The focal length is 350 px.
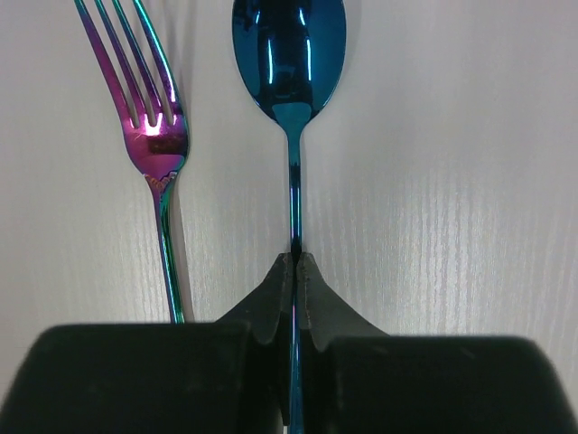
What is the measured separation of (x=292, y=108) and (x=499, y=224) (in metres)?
0.094

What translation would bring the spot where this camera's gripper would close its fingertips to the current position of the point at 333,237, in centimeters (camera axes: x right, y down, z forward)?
(1.5, -1.1, -0.5)

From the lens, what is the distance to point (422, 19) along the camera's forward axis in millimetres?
126

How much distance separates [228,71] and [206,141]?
0.091 ft

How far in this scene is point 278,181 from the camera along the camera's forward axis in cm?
14.1

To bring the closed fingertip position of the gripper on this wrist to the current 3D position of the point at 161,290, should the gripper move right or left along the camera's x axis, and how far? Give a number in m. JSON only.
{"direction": "left", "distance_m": 0.059}

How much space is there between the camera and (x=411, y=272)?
0.145 meters

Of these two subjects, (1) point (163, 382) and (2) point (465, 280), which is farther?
(2) point (465, 280)

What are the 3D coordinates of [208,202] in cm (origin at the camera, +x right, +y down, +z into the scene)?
(-3.5, -0.6, 14.4)

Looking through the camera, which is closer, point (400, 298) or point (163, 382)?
point (163, 382)

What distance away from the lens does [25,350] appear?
16.3 cm

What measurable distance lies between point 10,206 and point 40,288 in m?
0.038

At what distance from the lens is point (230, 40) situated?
131 millimetres

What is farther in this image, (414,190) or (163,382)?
(414,190)

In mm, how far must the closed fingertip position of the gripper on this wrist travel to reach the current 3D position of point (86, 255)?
91

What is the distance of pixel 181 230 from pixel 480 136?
0.407ft

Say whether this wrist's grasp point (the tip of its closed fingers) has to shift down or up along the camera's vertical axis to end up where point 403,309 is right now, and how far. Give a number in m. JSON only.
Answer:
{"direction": "down", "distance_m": 0.020}

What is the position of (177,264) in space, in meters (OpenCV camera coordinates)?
(-0.050, 0.020, 0.150)

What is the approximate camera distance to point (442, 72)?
0.425 feet

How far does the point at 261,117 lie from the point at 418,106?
6.0 centimetres

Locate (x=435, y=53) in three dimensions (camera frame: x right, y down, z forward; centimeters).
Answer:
(5.2, -6.0, 12.8)

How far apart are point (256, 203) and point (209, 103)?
0.141ft

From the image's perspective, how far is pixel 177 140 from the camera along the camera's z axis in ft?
0.449

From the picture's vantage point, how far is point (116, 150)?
0.142 metres

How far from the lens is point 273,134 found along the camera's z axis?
0.137m
